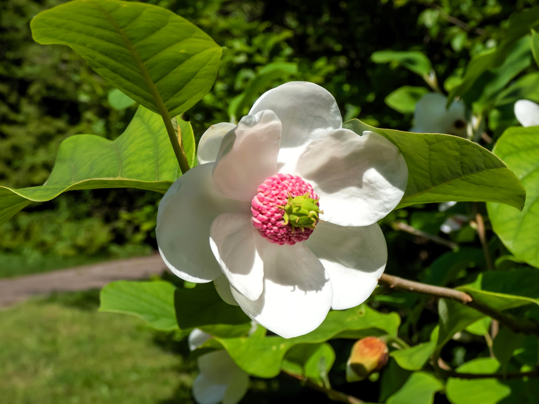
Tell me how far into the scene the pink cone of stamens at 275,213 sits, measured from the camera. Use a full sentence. From the viewpoint of this photo, the pink cone of stamens at 275,213 is 0.262 metres away.
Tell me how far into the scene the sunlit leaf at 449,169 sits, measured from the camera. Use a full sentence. From the viewpoint of this photo, the sunlit leaf at 449,169 is 0.261 metres away.
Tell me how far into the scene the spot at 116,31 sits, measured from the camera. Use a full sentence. From the viewpoint of this photo, the spot at 116,31 is 0.236 metres away.
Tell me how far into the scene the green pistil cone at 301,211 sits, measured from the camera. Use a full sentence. From the viewpoint of this photo, the green pistil cone at 301,211 is 0.258 metres away.
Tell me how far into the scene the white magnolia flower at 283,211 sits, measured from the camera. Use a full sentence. From the viewpoint of this photo, the white magnolia flower at 283,211 is 0.259 metres away.
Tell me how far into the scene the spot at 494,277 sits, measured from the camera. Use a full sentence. From the viewpoint of this photo, the spot at 494,277 is 0.375 metres away.
